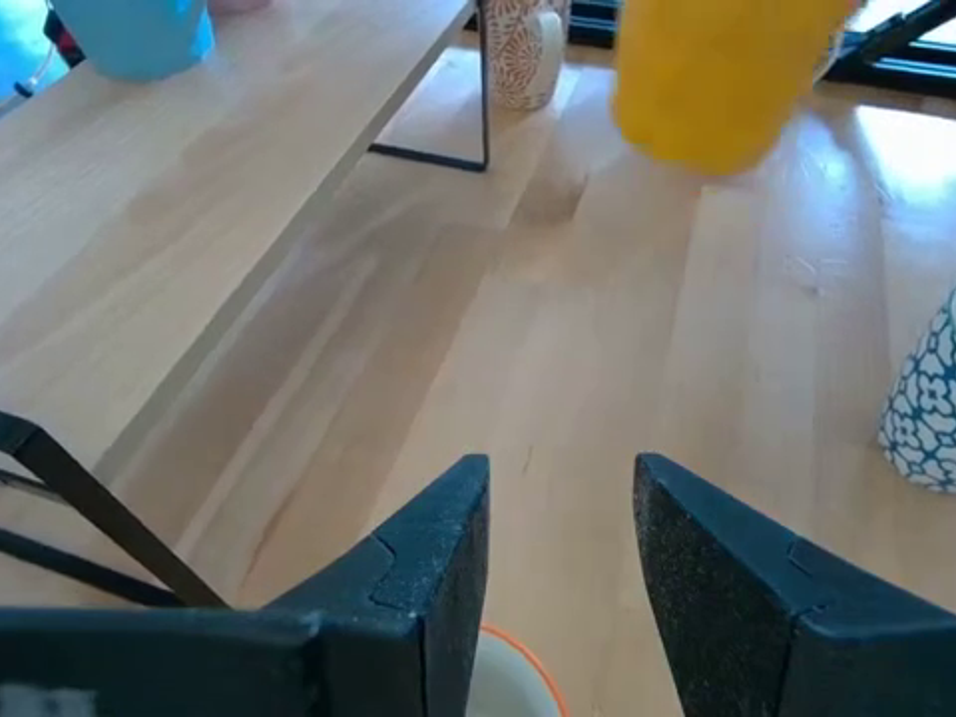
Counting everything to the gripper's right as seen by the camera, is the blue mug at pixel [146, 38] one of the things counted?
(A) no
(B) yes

A

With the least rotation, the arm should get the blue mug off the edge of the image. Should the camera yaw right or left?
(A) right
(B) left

A

